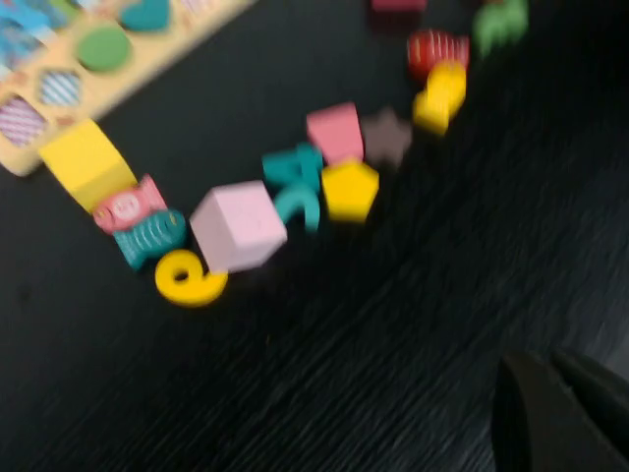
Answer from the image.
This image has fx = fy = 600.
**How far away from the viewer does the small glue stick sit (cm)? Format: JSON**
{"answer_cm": null}

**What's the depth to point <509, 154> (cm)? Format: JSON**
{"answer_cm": 38.2}

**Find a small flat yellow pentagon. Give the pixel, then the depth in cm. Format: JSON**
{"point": [351, 190], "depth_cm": 35.7}

